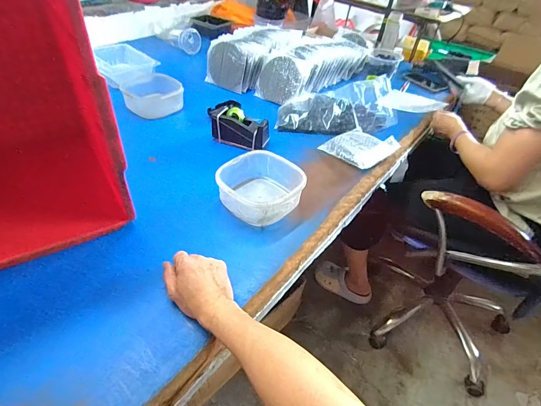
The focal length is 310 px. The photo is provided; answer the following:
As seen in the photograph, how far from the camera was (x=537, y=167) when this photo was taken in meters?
0.71

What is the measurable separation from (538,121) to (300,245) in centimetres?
54.6

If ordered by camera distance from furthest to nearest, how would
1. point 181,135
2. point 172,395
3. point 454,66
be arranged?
point 454,66
point 181,135
point 172,395

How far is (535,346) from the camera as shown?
1245 millimetres

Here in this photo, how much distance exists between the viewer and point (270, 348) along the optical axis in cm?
34.4

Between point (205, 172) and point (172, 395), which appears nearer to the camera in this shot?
point (172, 395)

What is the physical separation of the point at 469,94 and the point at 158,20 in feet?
4.04

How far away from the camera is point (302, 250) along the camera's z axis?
602 millimetres

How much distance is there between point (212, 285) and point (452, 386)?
1.08 metres

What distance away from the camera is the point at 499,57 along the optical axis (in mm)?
1504

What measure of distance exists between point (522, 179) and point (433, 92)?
0.63 meters

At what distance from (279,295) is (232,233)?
163mm

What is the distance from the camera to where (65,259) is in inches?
21.72

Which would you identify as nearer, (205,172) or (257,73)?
(205,172)

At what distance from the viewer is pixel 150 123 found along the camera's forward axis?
0.89m

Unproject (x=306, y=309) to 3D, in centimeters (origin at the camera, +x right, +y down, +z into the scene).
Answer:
(14.5, 43.4, 128.1)

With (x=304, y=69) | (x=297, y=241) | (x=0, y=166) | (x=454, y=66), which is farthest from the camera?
(x=454, y=66)

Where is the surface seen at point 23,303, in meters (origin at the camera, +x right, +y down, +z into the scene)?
(-0.387, 0.157, 0.493)

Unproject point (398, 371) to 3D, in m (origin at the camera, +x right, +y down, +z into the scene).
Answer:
(0.463, 0.607, 1.136)

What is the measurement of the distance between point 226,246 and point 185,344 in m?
0.20

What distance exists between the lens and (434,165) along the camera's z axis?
1.27m

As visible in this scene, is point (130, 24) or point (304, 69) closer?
point (304, 69)

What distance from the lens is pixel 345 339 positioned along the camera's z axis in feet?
4.02
